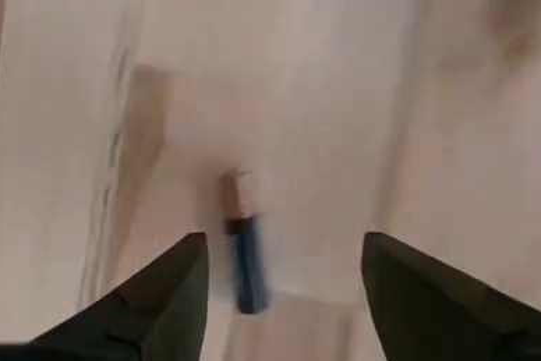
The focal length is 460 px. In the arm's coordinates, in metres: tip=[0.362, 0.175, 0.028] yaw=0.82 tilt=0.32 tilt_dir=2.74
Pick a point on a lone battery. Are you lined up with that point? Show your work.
Lone battery: pixel (241, 241)
Spot straight below the gripper: (295, 222)
Error right in the picture ≈ -0.018 m
Error up in the picture ≈ -0.006 m
Picture right, in the arm's axes = (cos(yaw), sin(yaw)) = (cos(0.82), sin(0.82)) = (0.682, 0.731)
Picture up, in the arm's axes = (-sin(yaw), cos(yaw)) = (-0.731, 0.682)
Move = error right × picture right + error up × picture up = -0.018 × (0.682, 0.731) + (-0.006) × (-0.731, 0.682) = (-0.008, -0.017) m
New position = tip + move = (0.362, 0.175) + (-0.008, -0.017) = (0.354, 0.158) m
Distance to move = √((-0.008)² + (-0.017)²) = 0.019 m
Lined up (within 0.02 m)? 0.019 < 0.02, so yes
